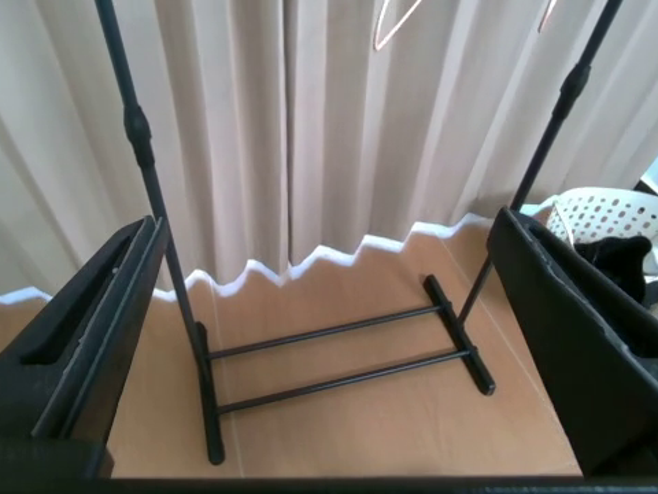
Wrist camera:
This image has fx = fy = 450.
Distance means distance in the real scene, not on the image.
pixel (218, 166) / pixel (41, 78) distance ... 41.6 cm
pixel (41, 78) or pixel (499, 61) in front ... Pixel (41, 78)
measured distance pixel (251, 124) to pixel (209, 181) ... 18.1 cm
